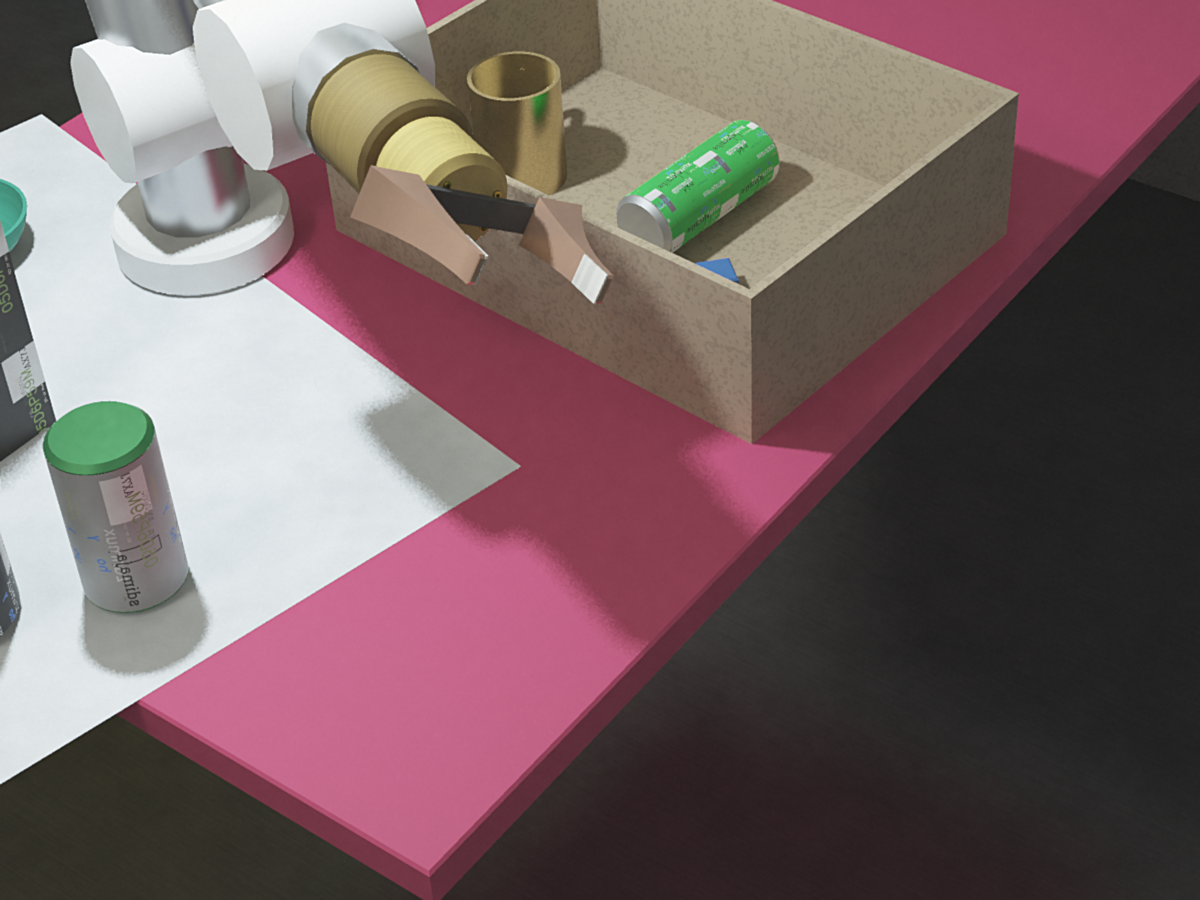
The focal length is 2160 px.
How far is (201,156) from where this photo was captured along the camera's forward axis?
5.025ft

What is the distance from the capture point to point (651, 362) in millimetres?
1449

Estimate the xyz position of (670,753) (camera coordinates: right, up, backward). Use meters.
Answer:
(0.068, -0.294, -2.086)

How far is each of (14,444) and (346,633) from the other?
0.986ft

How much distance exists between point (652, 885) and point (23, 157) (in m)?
0.846

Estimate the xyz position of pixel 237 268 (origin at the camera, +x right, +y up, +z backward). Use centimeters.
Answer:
(-26.3, 13.2, -156.7)

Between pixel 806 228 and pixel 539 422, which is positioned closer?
pixel 539 422

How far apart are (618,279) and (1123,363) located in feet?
4.026

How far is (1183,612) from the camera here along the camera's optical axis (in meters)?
2.194

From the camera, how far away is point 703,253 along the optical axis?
158.0 cm

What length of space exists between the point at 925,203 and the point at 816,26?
202 millimetres

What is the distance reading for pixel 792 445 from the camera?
141.9 centimetres

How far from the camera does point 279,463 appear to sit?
1.430m

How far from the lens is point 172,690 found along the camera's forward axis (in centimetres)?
128.0

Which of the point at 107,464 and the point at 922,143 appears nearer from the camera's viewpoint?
the point at 107,464

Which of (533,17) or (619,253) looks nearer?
(619,253)

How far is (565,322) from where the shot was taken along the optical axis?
1.492 meters

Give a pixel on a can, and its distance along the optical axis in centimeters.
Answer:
[700, 186], 156.4 centimeters
